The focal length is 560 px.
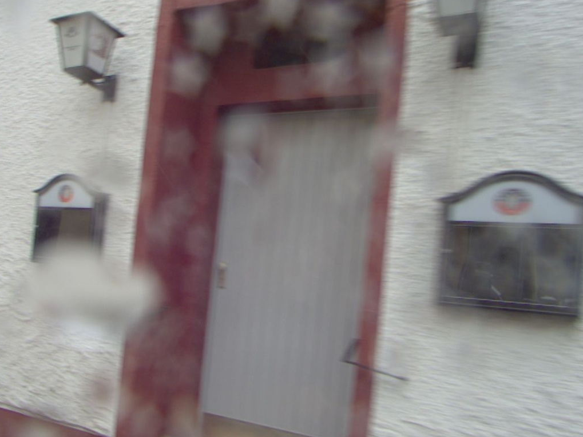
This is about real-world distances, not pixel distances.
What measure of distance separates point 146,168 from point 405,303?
5.20ft

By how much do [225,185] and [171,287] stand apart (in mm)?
735

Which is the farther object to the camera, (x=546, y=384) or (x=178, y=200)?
(x=178, y=200)

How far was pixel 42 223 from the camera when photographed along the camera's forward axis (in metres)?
3.42

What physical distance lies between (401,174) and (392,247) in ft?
1.07

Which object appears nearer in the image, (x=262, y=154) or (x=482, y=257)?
(x=482, y=257)

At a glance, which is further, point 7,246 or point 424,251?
point 7,246

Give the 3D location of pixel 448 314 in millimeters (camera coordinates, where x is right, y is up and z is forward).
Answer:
(658, -400, 2505)

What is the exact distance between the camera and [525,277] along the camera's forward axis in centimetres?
243

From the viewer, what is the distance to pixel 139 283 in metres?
3.11

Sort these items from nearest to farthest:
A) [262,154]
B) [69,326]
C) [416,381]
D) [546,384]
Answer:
1. [546,384]
2. [416,381]
3. [69,326]
4. [262,154]

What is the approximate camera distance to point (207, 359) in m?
3.46

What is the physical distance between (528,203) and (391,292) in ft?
2.09

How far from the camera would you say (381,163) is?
2.77m

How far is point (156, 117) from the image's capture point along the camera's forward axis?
10.5 feet

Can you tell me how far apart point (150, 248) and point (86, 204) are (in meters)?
0.49

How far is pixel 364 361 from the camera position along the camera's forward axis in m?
2.61

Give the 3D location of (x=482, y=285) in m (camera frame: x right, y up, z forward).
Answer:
(0.78, -0.27, 2.48)

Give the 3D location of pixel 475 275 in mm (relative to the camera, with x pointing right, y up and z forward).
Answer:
(756, -240, 2500)

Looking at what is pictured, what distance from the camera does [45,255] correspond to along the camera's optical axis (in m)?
3.37

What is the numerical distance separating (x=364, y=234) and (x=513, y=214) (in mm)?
976

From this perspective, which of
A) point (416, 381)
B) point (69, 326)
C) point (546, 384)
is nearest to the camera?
point (546, 384)

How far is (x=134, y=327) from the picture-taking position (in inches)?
121
